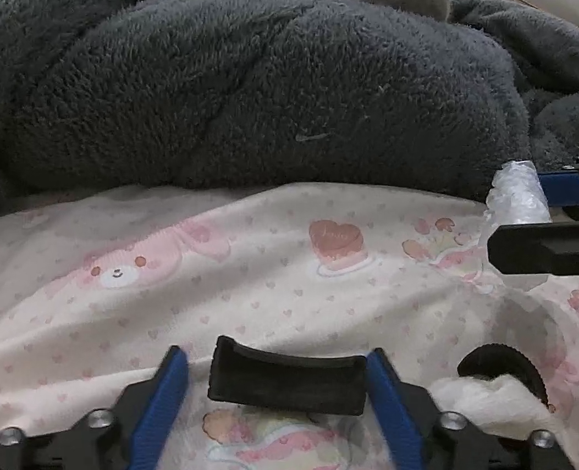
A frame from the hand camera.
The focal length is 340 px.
Prompt: in the picture how much farther away the pink cartoon-print sheet at pixel (168, 277) is than pixel (77, 400)
a) 2.3 cm
b) 8.1 cm
c) 4.3 cm
d) 1.3 cm
Response: c) 4.3 cm

Prompt: How far apart are the pink cartoon-print sheet at pixel (168, 277) and the white crumpled tissue at pixel (490, 398) in real space, point to point?
a) 17.1 cm
b) 24.2 cm
c) 12.1 cm
d) 8.6 cm
Response: c) 12.1 cm

Prompt: Check whether the white crumpled tissue at pixel (490, 398) lies at a greater depth than the thick dark grey fleece blanket at pixel (196, 95).
a) No
b) Yes
Response: a) No

